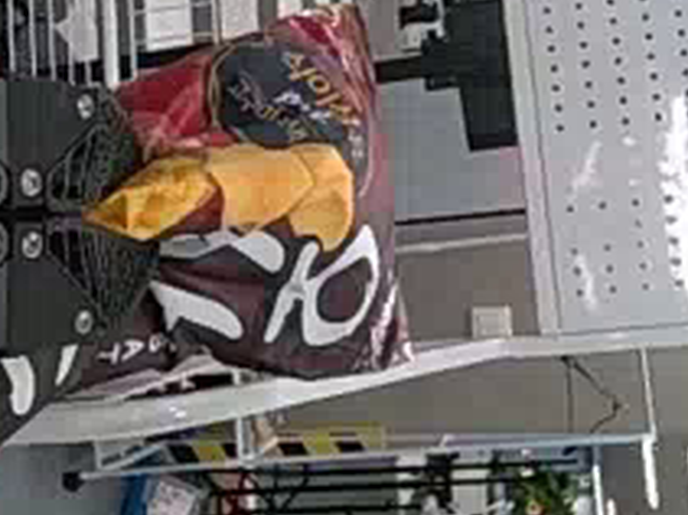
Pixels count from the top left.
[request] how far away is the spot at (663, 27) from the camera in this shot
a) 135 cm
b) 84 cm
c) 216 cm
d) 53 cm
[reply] d) 53 cm
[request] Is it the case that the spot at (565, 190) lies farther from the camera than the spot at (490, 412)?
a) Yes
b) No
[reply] b) No
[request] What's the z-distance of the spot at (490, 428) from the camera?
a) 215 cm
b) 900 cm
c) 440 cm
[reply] a) 215 cm
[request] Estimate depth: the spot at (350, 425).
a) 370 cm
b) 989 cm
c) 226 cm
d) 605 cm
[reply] c) 226 cm
